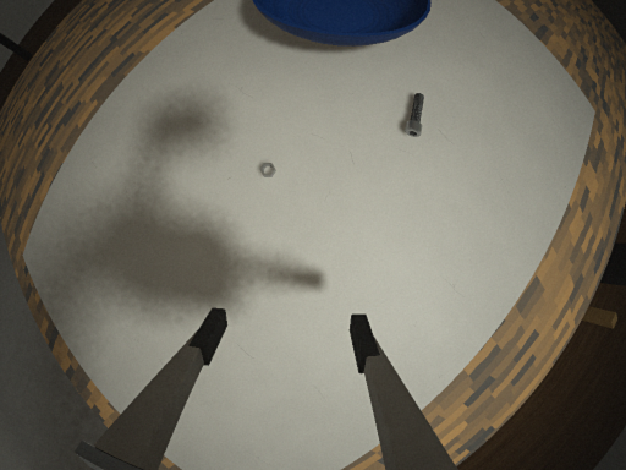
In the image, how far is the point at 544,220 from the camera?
6.86 inches

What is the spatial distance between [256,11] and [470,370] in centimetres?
38.6

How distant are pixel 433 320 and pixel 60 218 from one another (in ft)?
1.211

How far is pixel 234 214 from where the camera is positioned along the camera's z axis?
179 millimetres

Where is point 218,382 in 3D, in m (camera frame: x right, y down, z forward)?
(-0.076, 0.118, 0.175)

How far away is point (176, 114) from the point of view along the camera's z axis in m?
0.183

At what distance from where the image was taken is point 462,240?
176mm

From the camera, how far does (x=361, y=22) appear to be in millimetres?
179

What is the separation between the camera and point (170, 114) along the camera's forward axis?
0.601 ft

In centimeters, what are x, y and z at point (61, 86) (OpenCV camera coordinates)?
(-34.2, -20.2, 19.0)

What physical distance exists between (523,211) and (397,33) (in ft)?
0.587

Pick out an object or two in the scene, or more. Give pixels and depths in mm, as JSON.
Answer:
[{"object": "bolt", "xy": [415, 123], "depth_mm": 167}, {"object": "nut", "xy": [264, 165], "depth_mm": 175}]

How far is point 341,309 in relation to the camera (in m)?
0.176

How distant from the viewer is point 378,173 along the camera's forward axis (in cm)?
17.8

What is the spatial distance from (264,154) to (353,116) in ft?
0.238
